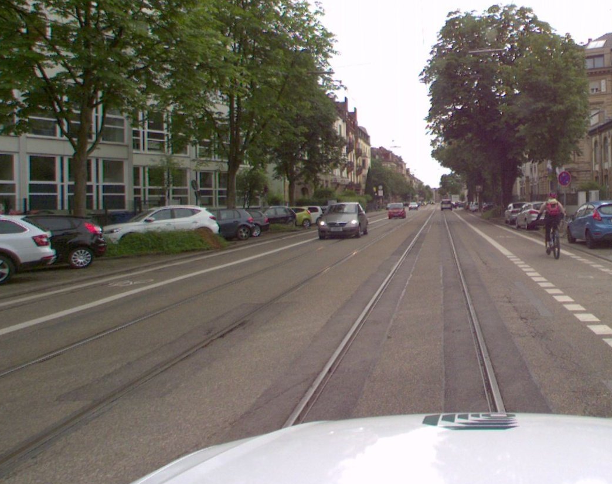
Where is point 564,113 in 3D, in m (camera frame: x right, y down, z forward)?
(10.92, -5.34, 22.02)

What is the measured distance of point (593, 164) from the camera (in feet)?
165

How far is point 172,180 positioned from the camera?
39.0 meters

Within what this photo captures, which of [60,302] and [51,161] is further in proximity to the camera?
[51,161]

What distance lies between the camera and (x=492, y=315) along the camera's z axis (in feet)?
23.6

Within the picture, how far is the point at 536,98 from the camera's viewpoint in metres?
22.9

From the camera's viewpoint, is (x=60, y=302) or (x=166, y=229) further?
(x=166, y=229)

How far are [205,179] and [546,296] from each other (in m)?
44.1

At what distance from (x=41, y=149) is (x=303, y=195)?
4060 cm

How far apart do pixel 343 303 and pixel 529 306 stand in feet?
8.99

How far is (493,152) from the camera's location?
140ft

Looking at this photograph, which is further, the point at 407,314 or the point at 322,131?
the point at 322,131

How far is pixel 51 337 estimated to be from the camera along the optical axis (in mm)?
7978

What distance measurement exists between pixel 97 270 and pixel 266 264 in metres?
4.26

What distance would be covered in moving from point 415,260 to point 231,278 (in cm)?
452

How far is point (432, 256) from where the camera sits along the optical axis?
49.8 feet

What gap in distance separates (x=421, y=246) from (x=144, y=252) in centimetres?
890

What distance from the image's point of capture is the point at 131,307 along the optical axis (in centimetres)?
977

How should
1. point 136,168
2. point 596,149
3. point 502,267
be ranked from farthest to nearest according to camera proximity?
1. point 596,149
2. point 136,168
3. point 502,267

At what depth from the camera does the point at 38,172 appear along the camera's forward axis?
36.9 meters

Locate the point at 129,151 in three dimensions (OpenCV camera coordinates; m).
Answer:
(-9.25, -5.17, 35.65)

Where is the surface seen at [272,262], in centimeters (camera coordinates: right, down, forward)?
(-68, 52, 1592)

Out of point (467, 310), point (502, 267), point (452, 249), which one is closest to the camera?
point (467, 310)
